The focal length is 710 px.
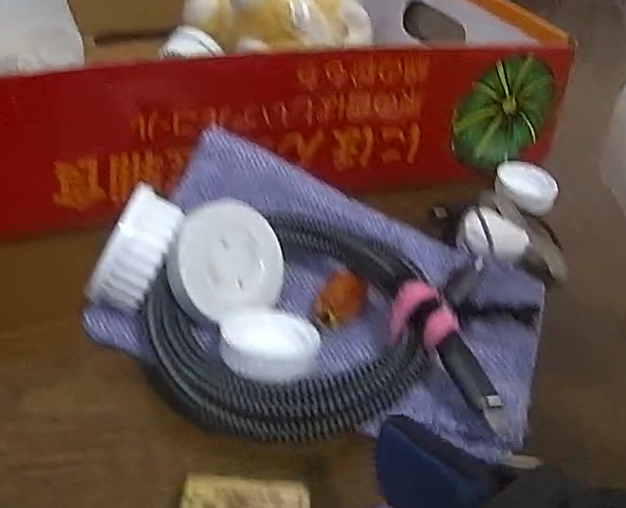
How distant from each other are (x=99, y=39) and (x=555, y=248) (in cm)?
31.9

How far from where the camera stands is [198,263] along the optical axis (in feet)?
0.698

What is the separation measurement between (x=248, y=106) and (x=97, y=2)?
0.229m

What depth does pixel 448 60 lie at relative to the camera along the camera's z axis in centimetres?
28.3

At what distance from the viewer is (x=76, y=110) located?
232 millimetres

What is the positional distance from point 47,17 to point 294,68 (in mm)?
115

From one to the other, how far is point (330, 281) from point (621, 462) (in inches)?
4.52

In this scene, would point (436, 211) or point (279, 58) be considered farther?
point (436, 211)

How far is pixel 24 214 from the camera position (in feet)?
0.817

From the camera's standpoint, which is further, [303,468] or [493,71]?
[493,71]

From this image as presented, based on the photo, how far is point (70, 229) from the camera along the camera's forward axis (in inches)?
10.31

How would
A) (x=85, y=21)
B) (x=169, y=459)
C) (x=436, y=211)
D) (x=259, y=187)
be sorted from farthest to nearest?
1. (x=85, y=21)
2. (x=436, y=211)
3. (x=259, y=187)
4. (x=169, y=459)

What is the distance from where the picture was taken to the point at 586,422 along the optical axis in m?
0.217

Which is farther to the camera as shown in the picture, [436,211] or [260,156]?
[436,211]

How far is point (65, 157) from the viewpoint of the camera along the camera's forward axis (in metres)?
0.242

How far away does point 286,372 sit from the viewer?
0.203 meters

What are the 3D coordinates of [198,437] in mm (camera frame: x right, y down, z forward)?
(-31, 52, 193)

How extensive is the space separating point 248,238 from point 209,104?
6.0cm

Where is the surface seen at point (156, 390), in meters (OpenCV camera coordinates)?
(-0.046, 0.041, 0.206)

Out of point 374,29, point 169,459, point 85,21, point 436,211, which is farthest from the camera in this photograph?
point 374,29

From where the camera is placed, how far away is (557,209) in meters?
0.327

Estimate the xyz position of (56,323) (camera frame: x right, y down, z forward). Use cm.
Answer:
(-8.4, 2.3, 22.3)

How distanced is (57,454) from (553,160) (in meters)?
0.295
